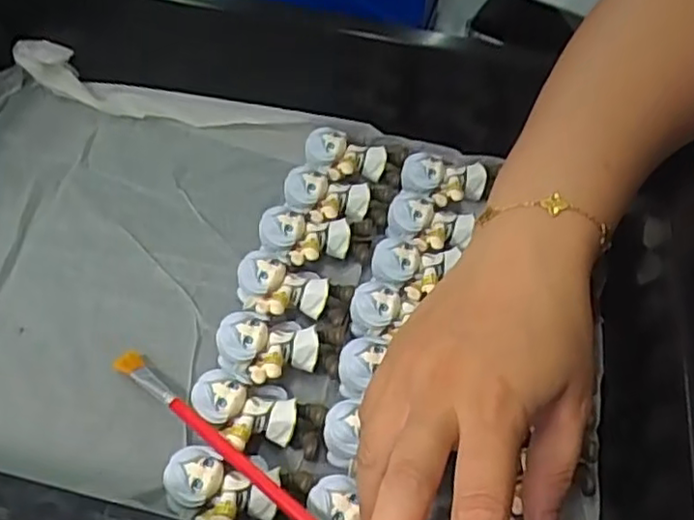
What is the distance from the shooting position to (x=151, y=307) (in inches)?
14.45

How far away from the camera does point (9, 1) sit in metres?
0.408

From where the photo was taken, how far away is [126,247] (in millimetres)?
387

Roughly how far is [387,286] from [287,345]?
62 mm

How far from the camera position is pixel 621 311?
1.223ft

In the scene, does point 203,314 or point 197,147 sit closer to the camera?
point 203,314

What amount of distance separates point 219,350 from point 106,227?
0.114 meters

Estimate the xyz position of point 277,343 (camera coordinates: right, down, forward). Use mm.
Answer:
(-34, 41, 332)

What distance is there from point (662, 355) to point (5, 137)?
409 millimetres

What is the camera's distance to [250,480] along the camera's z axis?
0.287 metres

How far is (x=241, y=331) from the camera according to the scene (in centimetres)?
33.2

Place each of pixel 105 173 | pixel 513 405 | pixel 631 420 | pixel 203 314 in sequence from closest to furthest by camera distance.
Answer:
pixel 513 405
pixel 631 420
pixel 203 314
pixel 105 173

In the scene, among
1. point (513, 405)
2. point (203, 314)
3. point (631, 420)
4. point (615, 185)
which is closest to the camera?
point (513, 405)

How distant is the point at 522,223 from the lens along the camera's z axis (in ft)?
0.870

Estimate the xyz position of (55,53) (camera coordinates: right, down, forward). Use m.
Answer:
(-0.184, -0.131, 0.425)

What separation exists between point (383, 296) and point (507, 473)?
5.82 inches

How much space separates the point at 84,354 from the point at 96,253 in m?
0.066

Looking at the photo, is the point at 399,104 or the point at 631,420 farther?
the point at 399,104

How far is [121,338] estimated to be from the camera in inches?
13.79

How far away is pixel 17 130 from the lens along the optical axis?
433mm

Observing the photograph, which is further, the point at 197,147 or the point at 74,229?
the point at 197,147

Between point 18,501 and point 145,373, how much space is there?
4.62 inches

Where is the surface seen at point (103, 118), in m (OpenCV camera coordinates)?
(-0.160, -0.093, 0.443)
